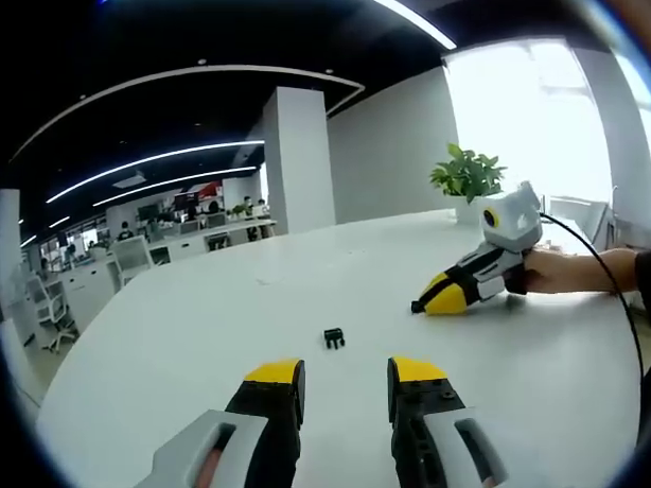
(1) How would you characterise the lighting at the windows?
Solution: The windows are very bright and appear overexposed.
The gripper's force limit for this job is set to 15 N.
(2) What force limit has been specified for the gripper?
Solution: 15 N
(3) Is the white table @ column 200, row 329 at a shallower depth than the point at column 479, row 108?
Solution: Yep.
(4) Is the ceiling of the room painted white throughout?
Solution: No, it is mostly black.
(5) Check if the white pillar @ column 297, row 158 is closer to camera than the potted plant @ column 470, row 172.
Solution: Nope.
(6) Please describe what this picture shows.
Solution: The picture shows a white table in an office, with gripper jaws in the foreground, a small black object on the tabletop, and a hand holding a similar gripper near a potted plant on the right.
